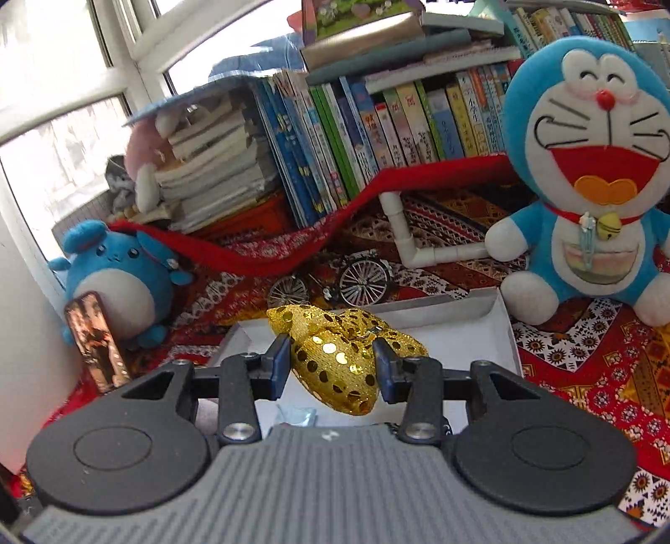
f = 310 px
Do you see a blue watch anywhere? no
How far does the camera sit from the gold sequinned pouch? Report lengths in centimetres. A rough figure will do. roughly 13 centimetres
